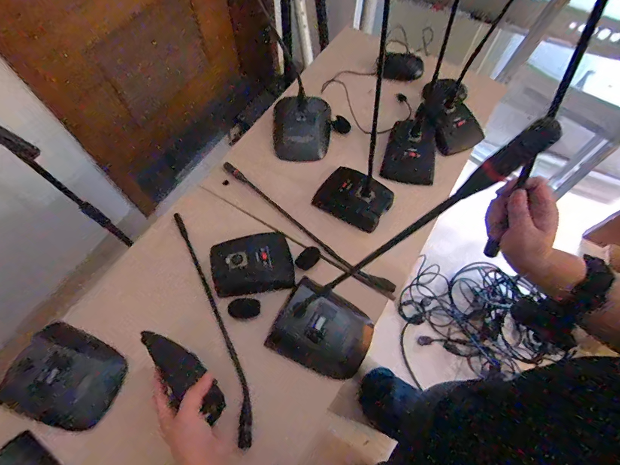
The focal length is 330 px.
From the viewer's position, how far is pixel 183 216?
2.063 feet

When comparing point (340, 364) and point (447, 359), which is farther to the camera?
point (447, 359)

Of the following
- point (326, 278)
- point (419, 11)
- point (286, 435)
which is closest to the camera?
point (286, 435)

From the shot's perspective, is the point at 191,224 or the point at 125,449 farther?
the point at 191,224

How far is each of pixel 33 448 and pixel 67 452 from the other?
0.134ft

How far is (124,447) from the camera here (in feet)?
1.595

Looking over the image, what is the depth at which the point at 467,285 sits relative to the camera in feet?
4.088

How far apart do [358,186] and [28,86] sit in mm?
885

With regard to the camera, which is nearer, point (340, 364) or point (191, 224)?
point (340, 364)

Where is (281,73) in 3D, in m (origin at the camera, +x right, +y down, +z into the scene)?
(-0.057, -0.314, 0.653)

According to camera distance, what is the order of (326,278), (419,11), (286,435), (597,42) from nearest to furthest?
(286,435) → (326,278) → (419,11) → (597,42)

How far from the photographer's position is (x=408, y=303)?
1.254 metres

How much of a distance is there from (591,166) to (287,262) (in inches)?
47.78

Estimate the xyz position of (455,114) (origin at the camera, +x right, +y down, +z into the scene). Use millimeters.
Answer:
(305, -249, 694)

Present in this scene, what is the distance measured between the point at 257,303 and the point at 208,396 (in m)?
0.159

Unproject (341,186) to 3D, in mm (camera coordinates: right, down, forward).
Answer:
(59, -86, 621)

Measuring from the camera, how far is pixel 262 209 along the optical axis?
63.9cm

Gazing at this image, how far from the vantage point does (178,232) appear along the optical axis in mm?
612

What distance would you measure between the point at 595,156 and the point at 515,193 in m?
1.046

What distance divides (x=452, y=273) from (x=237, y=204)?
942 mm

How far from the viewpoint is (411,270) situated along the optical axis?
4.267 feet

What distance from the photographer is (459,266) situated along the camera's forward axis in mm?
1246

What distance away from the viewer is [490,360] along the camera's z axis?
115.7 cm
